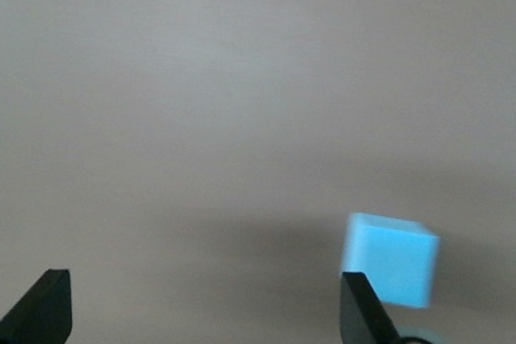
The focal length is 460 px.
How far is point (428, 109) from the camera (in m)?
0.434
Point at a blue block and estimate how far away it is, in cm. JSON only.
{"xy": [393, 250], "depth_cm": 38.3}
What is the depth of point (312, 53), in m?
0.443
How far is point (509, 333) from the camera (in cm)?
42.6
